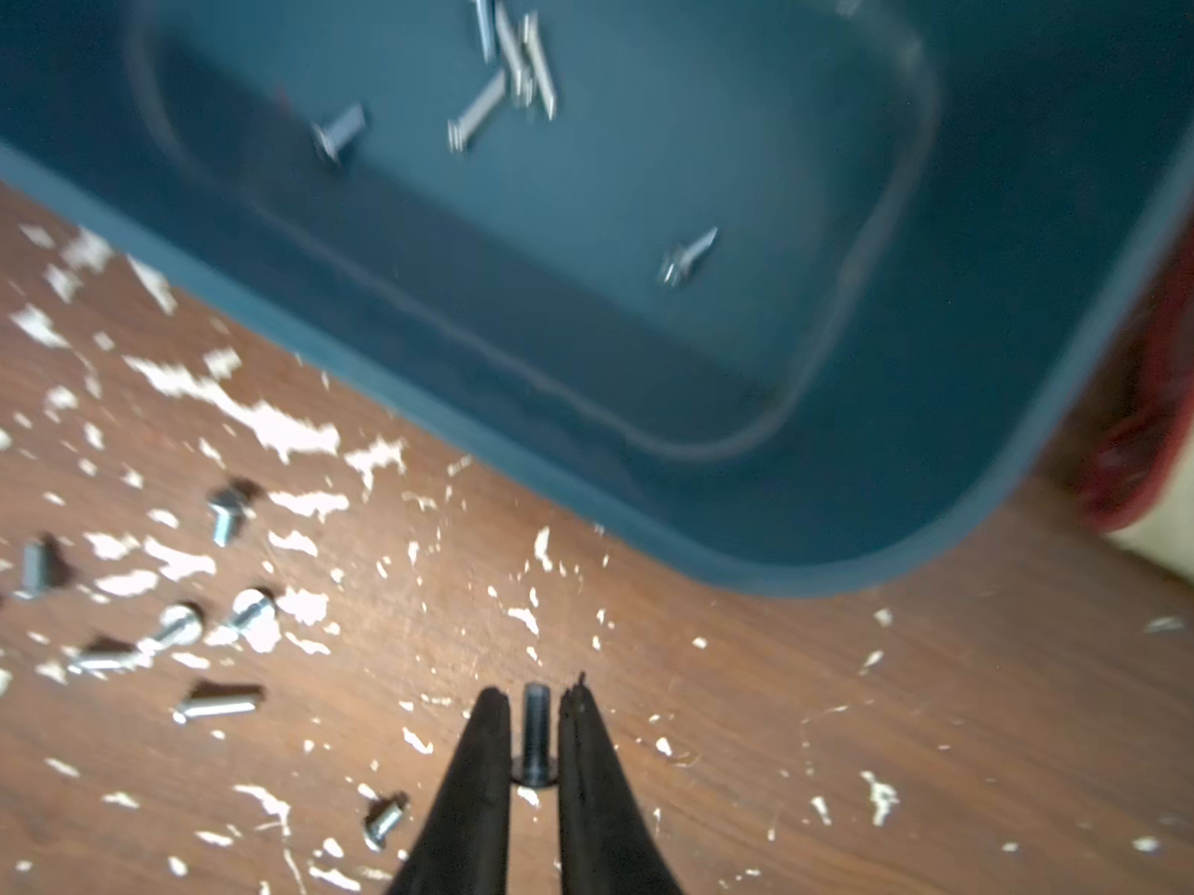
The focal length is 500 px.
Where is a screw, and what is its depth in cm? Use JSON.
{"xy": [462, 128], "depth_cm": 14.6}
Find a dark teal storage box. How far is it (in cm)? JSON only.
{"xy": [945, 165], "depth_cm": 14.2}
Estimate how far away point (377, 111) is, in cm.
14.8
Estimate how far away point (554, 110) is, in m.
0.148
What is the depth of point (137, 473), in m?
0.159
